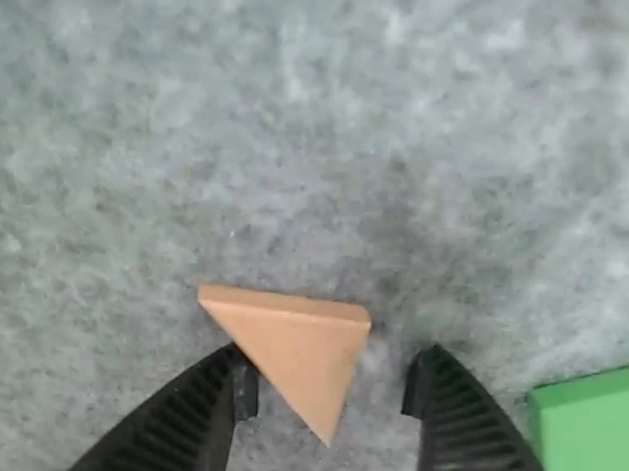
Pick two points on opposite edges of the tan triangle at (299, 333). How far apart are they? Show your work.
Real span ≈ 2.3 cm
Edge pixels: (259, 369), (336, 302)
Span in the image = √((336 − 259)² + (369 − 302)²) = 102 px
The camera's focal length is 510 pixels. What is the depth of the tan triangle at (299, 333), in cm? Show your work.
Depth = focal length × real span ÷ span in the image = 510 × 2.3 ÷ 102 = 11.5 cm
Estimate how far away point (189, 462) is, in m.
0.089
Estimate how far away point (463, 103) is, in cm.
9.3
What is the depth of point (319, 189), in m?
0.100
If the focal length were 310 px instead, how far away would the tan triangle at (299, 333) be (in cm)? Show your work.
Depth = focal length × real span ÷ span in the image = 310 × 2.3 ÷ 102 = 7.0 cm
